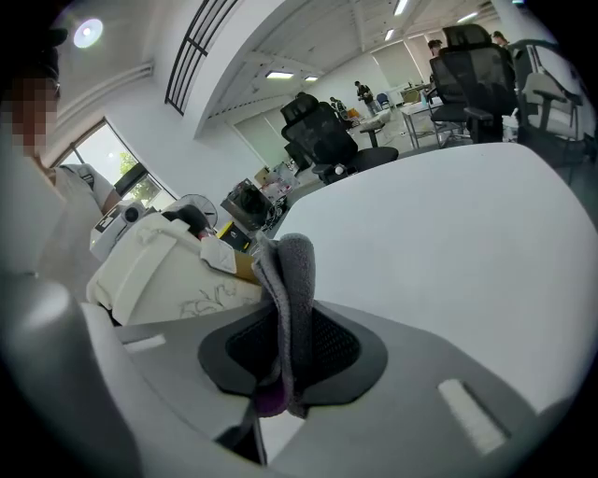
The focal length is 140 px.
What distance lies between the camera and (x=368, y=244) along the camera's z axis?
183 millimetres

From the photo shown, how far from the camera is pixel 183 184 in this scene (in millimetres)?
2339

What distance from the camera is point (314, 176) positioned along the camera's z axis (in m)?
3.445

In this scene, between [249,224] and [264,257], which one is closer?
[264,257]

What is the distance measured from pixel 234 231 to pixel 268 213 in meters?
0.806

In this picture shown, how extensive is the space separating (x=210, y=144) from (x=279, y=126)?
9.080 feet

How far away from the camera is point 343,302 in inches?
6.01

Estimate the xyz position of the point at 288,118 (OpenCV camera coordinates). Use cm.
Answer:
(-8.2, -97.2, 100.2)

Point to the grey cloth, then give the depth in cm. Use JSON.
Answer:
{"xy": [291, 279], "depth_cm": 7.7}

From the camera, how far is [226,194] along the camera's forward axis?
2949 millimetres

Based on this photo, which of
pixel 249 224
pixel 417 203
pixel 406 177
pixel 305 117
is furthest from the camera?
pixel 249 224

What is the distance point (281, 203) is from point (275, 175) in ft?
3.446

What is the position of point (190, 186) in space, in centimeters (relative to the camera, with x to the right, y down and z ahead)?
(-224.1, -96.3, 243.7)

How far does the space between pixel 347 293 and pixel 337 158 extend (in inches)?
48.96

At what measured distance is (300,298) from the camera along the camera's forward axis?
2.98 inches

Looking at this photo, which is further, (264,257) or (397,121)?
(397,121)

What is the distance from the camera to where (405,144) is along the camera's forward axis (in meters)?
2.003

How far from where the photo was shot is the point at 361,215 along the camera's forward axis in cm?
22.7
